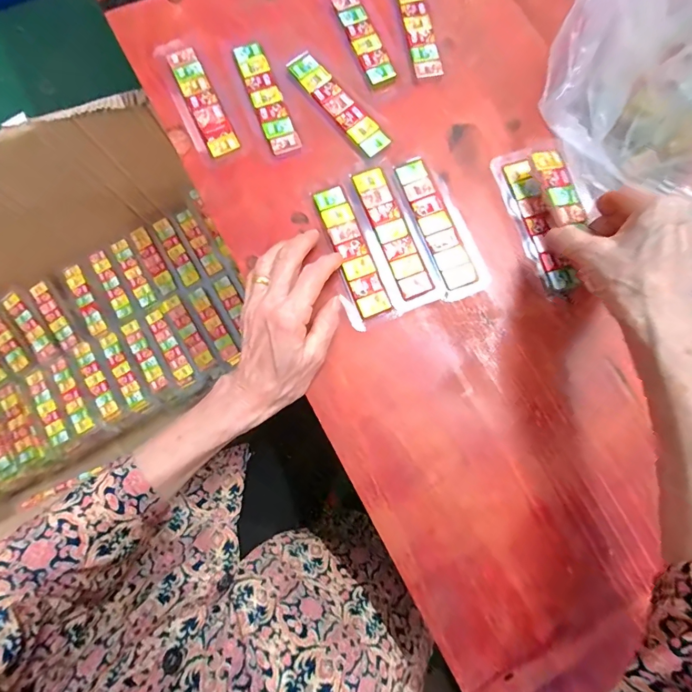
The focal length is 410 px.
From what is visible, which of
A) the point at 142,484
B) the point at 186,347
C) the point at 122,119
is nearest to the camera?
the point at 142,484

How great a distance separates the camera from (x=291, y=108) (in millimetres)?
374

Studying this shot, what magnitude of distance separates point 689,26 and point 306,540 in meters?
0.55

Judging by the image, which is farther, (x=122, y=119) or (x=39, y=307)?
(x=39, y=307)

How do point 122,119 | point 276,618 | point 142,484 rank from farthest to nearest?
point 122,119, point 276,618, point 142,484

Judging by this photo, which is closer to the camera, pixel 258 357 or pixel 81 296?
pixel 258 357

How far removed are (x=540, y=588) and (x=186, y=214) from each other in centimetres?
66.3

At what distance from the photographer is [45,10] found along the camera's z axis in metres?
1.38

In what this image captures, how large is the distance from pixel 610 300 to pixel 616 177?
15.1 centimetres

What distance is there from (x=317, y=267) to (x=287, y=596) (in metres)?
0.28

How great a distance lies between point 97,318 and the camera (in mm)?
643

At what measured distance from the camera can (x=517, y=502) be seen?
317 millimetres

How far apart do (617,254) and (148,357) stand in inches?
23.76

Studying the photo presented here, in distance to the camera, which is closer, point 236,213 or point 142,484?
point 142,484

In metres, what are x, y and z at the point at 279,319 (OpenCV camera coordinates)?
(-0.048, -0.019, 0.295)

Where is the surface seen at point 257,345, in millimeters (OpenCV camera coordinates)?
(-67, 0, 311)

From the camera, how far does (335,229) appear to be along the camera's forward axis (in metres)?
0.35

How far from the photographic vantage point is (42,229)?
0.59 m

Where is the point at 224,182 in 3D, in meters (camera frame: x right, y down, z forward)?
(-0.106, -0.143, 0.359)

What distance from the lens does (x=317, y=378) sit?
0.33 m

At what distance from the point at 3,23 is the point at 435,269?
6.146 ft

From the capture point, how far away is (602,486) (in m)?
0.33

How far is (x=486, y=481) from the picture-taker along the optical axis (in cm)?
31.7
